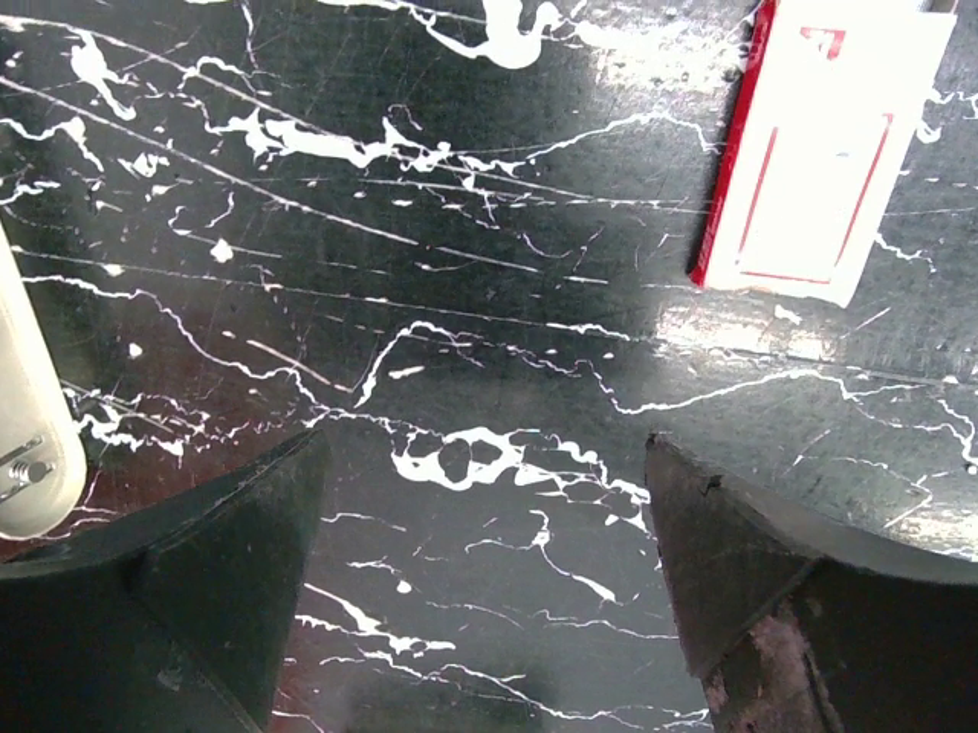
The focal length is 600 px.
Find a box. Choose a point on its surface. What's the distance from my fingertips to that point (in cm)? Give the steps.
Where the fingertips would meet: pixel (483, 449), depth ≈ 14.9 cm
Box: pixel (841, 72), depth ≈ 13.5 cm
Ahead = object depth - fingertip depth = 13.5 - 14.9 = -1.4 cm
Right of the fingertips ≈ 8.2 cm
Down from the fingertips ≈ -8.8 cm
Straight-line distance = √(ahead² + right² + down²) = √((-1.4)² + 8.2² + (-8.8)²) = 12.1 cm
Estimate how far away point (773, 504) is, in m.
0.097
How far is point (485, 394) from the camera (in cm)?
18.9
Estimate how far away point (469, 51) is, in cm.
14.9
